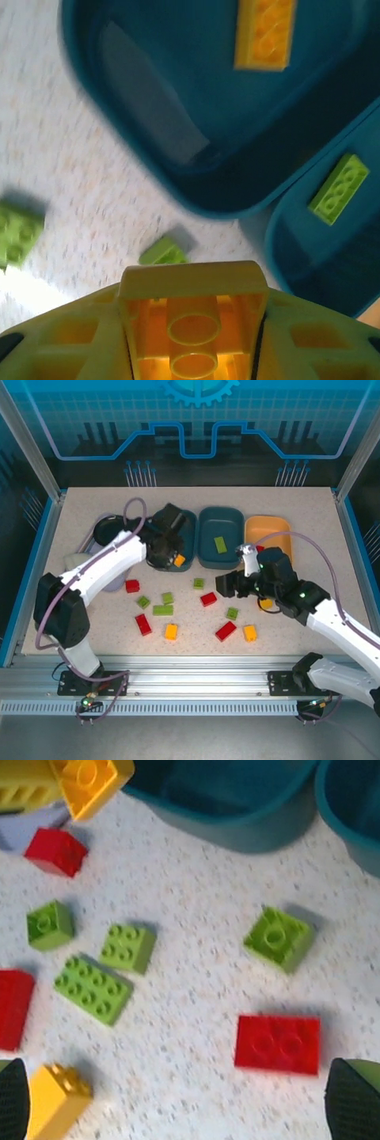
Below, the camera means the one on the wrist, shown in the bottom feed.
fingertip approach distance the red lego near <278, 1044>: 5.2 in.
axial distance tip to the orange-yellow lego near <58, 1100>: 5.6 in.
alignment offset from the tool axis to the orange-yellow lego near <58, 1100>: Left by 2.9 in, then down by 6.6 in.
